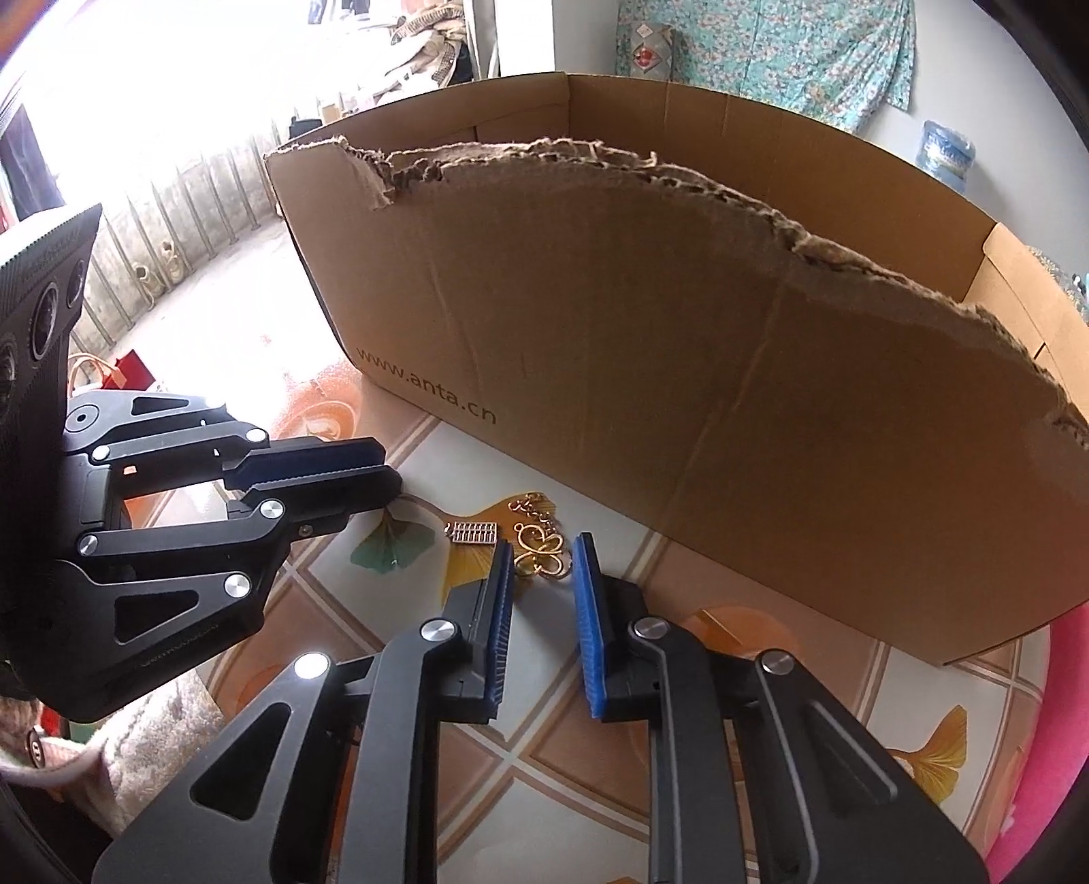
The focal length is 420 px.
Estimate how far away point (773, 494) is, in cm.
9.0
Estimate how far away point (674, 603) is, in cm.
12.3
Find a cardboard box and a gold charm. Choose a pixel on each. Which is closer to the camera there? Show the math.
Cardboard box: at (875, 446), depth ≈ 6.3 cm
Gold charm: at (546, 557), depth ≈ 13.2 cm
Comparison: 6.3 < 13.2
Closer: cardboard box
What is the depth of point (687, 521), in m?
0.12
